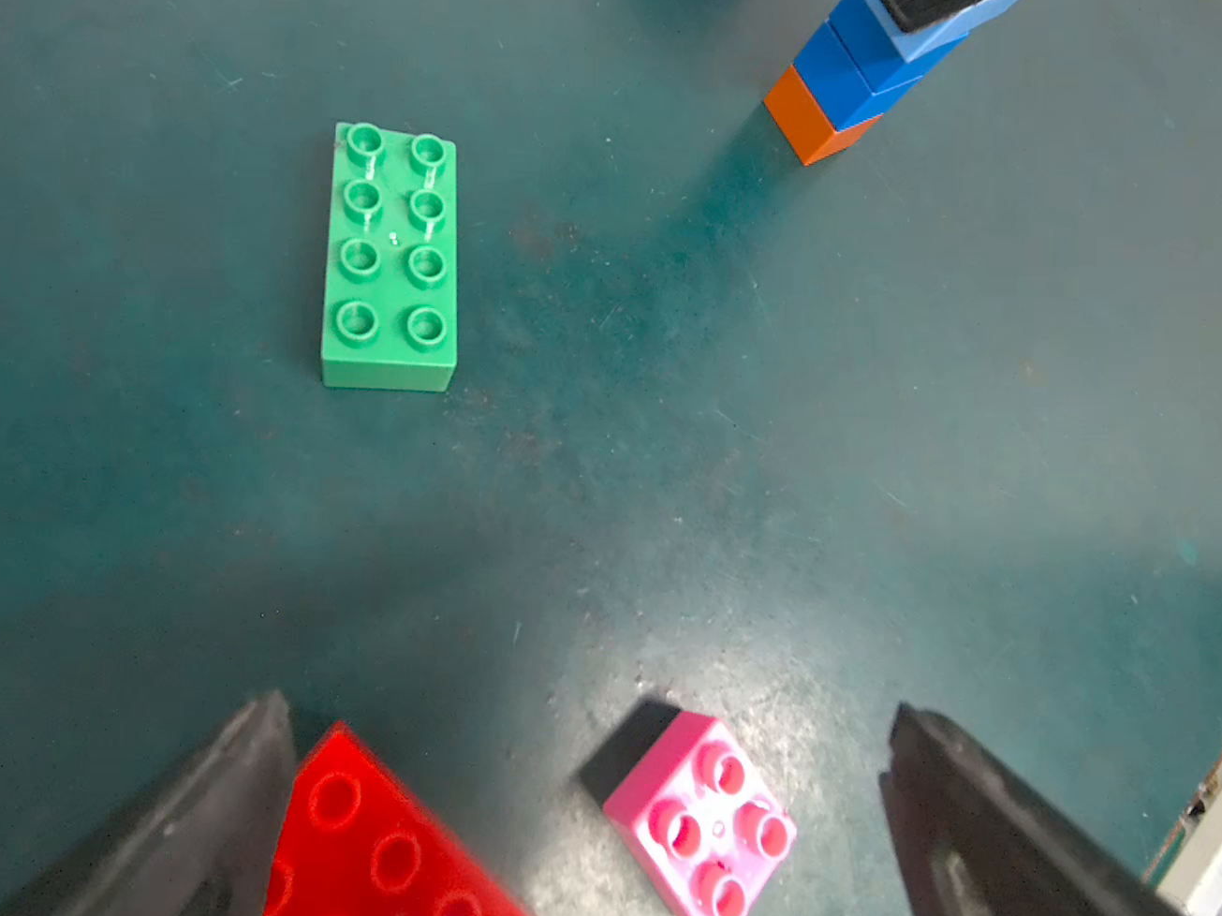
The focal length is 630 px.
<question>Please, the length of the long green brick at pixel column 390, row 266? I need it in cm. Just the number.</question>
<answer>6.5</answer>
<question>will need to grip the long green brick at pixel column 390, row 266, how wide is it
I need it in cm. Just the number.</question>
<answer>3.0</answer>
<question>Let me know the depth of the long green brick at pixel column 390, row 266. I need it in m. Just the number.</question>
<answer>0.158</answer>
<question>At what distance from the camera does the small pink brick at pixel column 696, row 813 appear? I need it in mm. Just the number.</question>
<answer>138</answer>
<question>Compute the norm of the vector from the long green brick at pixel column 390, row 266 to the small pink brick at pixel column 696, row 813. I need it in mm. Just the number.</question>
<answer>139</answer>
